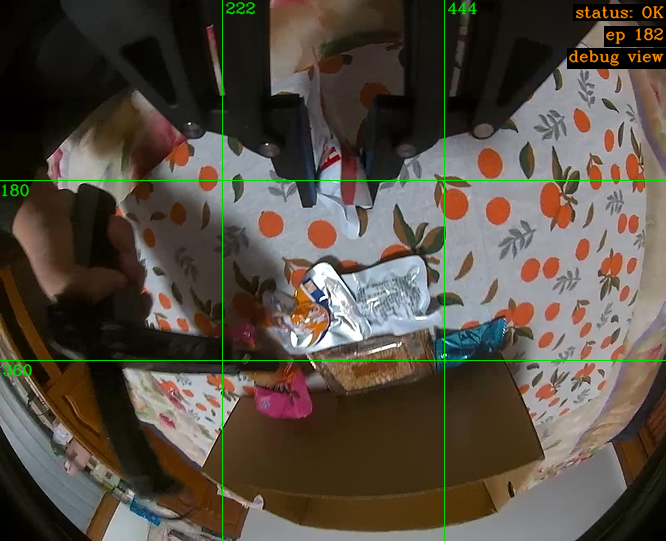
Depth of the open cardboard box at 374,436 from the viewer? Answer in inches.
6.8 inches
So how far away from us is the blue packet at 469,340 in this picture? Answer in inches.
7.5 inches
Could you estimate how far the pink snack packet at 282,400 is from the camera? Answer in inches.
8.6 inches
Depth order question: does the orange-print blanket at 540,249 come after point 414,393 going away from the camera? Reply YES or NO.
NO
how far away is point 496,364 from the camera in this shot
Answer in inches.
7.4 inches
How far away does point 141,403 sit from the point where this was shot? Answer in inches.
17.2 inches
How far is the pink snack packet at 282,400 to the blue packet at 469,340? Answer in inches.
7.1 inches
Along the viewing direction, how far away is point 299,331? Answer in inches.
8.0 inches
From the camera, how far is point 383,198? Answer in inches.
6.6 inches
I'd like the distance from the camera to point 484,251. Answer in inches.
6.7 inches
